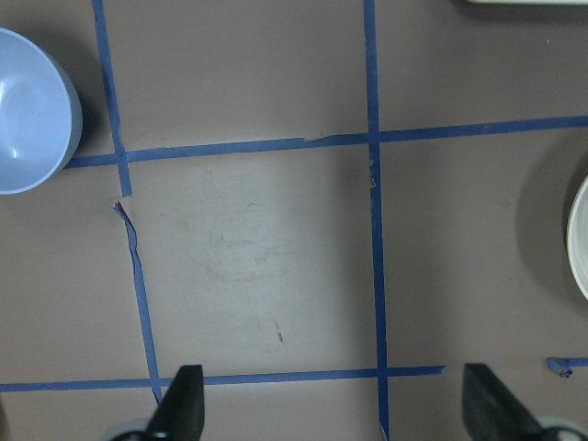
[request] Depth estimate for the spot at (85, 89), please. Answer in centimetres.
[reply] 40.1
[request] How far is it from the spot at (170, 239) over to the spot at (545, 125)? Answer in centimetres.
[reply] 37.0
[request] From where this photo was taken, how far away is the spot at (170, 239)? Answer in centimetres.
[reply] 42.6
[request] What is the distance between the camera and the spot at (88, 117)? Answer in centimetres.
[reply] 40.6
